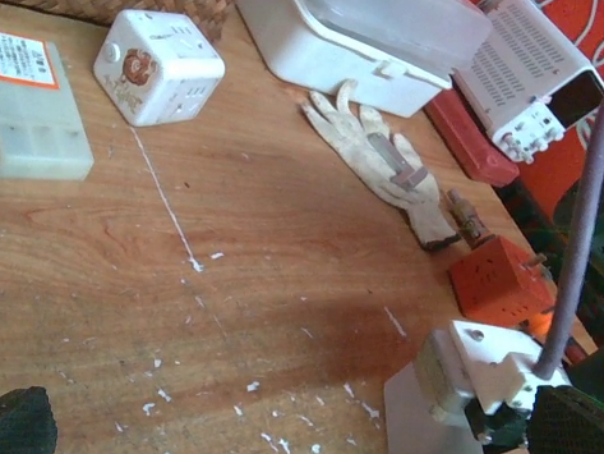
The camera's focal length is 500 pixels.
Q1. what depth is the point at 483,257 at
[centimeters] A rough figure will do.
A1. Its depth is about 46 cm.

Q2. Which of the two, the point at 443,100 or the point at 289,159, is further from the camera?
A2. The point at 443,100.

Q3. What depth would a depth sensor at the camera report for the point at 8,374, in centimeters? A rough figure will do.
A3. 20 cm, roughly.

